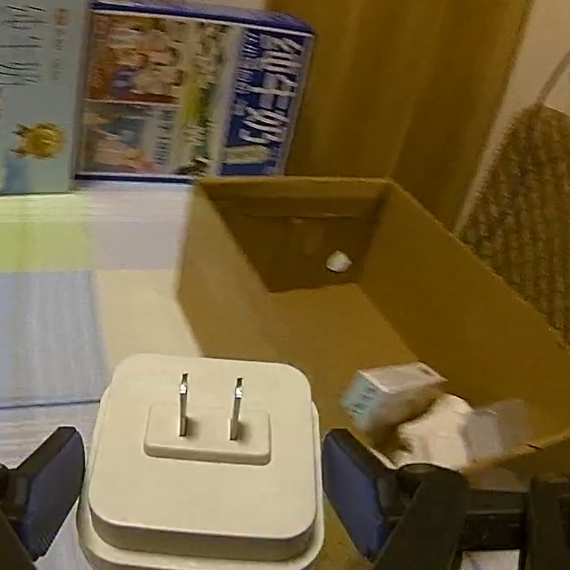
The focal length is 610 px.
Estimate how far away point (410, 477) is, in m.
0.10
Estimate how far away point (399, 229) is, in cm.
57.5
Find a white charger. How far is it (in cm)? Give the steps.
Position in the image: (204, 458)
Edges: (88, 465), (320, 482)
Apparent size = sqrt((320 - 88)**2 + (482 - 465)**2) = 233 px
True size ~ 5.2 cm
Distance = focal length * true size / apparent size = 610 * 5.2 / 233 = 13.6 cm
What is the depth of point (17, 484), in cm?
10.6
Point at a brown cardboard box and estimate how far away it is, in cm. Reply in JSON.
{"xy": [259, 291], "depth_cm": 39.8}
